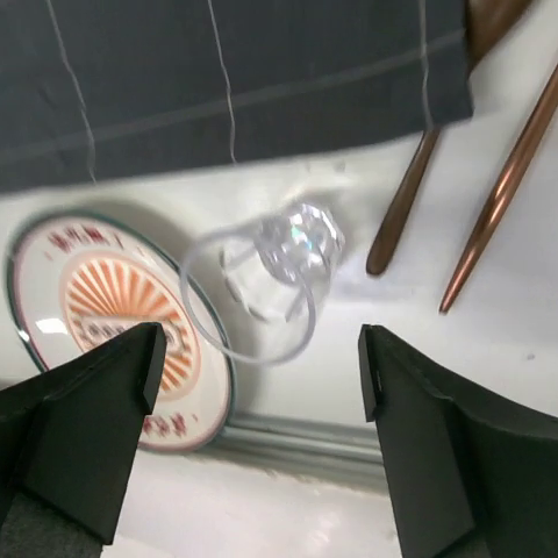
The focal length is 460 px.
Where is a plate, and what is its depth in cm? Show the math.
Position in the image: (87, 278)
Endpoints: (14, 244), (230, 407)
Apparent size = √((230 − 14)² + (407 − 244)²) = 271 px
Real size ≈ 19.1 cm
Distance = focal length × real size / apparent size = 460 × 19.1 / 271 = 32.4 cm
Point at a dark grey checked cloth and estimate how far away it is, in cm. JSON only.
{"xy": [23, 93], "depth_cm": 28.0}
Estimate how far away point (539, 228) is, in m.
0.198
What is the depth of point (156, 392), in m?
0.149
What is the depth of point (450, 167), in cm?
20.2
